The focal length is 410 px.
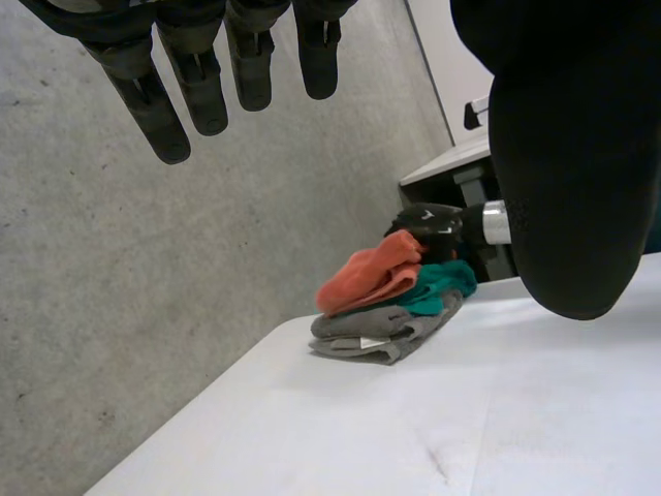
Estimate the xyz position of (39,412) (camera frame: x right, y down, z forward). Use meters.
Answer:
(-0.404, 0.223, 0.556)

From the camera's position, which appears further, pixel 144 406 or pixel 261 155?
pixel 261 155

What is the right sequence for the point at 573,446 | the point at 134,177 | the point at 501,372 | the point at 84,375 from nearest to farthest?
1. the point at 573,446
2. the point at 501,372
3. the point at 84,375
4. the point at 134,177

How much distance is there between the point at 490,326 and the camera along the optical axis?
1.870 feet

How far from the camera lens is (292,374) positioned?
2.202ft

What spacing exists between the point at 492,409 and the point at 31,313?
24.34 inches

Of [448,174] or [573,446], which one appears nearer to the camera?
[573,446]

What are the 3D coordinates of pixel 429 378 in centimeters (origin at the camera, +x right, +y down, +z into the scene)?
(12.2, 15.9, 50.7)

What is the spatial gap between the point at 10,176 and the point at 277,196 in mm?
590

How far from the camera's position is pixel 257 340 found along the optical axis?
913 mm

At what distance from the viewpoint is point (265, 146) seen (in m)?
1.087

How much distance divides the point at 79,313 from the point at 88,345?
0.170 ft

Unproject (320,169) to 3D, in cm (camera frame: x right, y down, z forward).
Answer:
(-3.4, -25.7, 128.0)

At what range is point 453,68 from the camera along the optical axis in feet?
7.827

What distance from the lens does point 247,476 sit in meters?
0.460

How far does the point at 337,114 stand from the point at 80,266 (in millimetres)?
1047

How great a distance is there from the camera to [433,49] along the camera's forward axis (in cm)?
241.7

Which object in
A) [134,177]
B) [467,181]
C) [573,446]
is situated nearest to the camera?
[573,446]

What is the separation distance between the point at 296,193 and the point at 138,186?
0.481m

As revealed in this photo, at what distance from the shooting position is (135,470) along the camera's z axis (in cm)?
57.8

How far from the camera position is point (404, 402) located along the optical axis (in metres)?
0.480

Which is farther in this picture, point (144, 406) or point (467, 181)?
point (467, 181)

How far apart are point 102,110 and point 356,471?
72.7 cm
